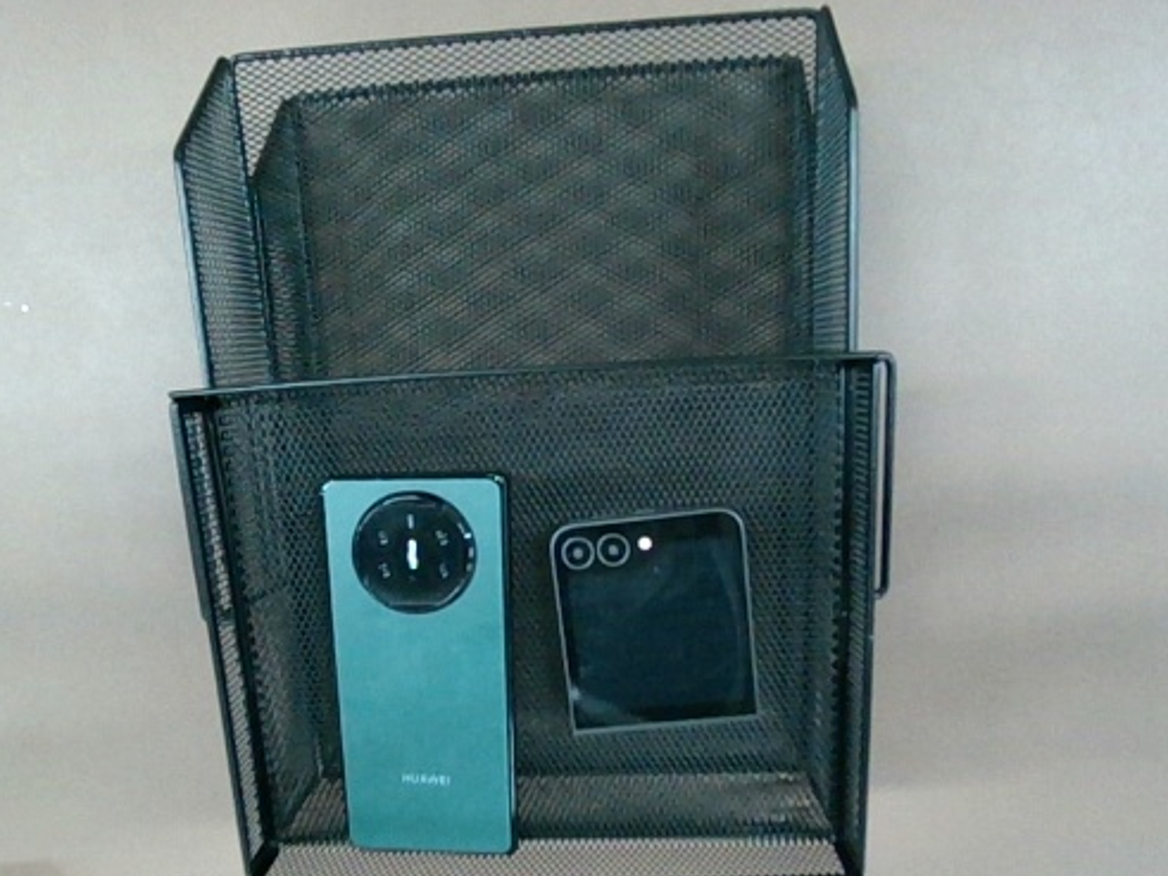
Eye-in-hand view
[request] In the photo, is the black phone near column 655, row 620 right or left of the tray near column 852, row 596?
[reply] left
[request] Horizontally in the photo, is the path from the black phone near column 655, row 620 to the green phone near column 419, row 667 to the right or to the left?
[reply] left
[request] Looking at the gripper camera image, is the green phone near column 419, row 667 narrower than 2.8 centimetres? (Y/N)
[reply] N
[request] is a 3.3 centimetres opening between the fingers wide enough for the black phone near column 655, row 620? (Y/N)
[reply] N
